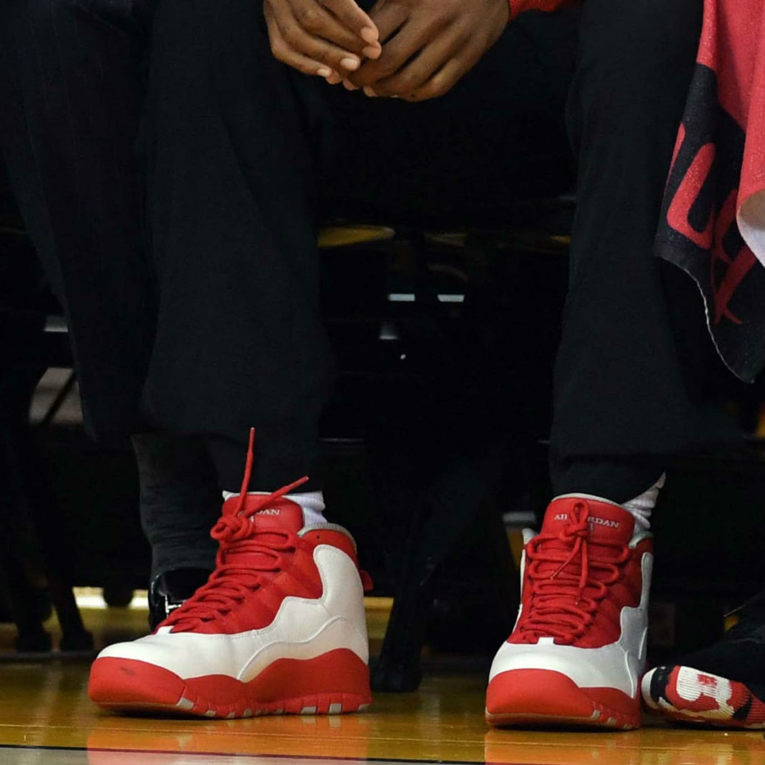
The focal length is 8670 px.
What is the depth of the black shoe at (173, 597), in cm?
686.2
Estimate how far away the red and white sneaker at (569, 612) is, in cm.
659.7
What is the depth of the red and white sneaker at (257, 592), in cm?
662.8
